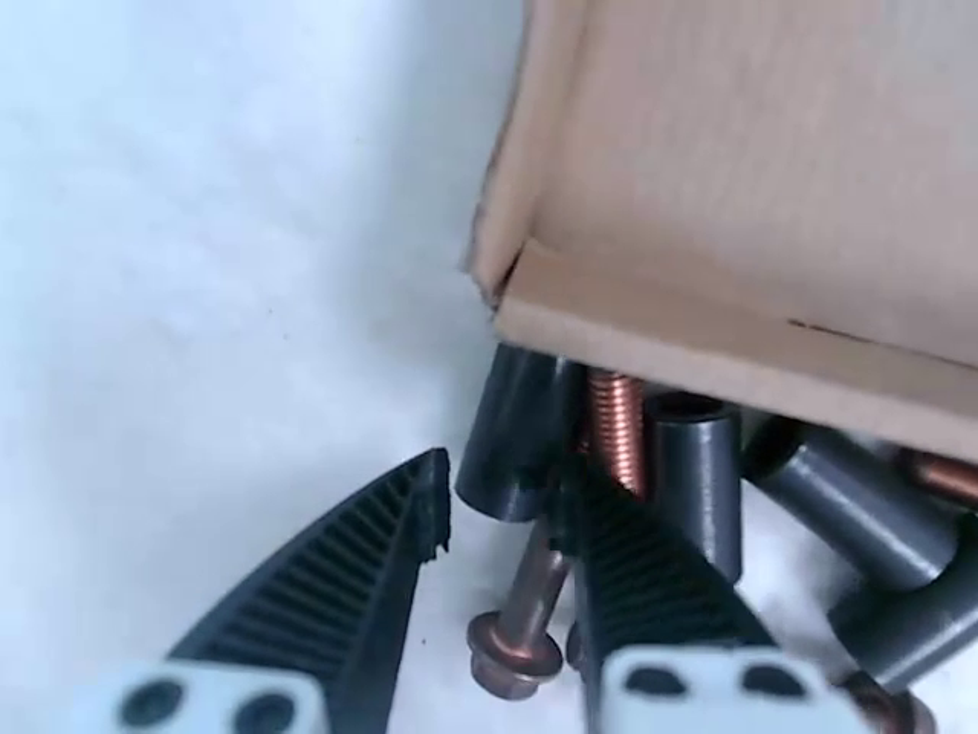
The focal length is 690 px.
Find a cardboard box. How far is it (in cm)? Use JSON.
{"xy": [728, 213], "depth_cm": 13.2}
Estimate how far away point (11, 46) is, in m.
0.14
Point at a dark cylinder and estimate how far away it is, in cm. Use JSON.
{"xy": [819, 474], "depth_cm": 13.0}
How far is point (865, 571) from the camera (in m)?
0.14
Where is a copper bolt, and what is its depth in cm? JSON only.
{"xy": [945, 477], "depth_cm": 13.2}
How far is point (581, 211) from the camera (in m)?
0.13
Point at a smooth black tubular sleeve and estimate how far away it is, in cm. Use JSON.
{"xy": [527, 419], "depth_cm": 13.2}
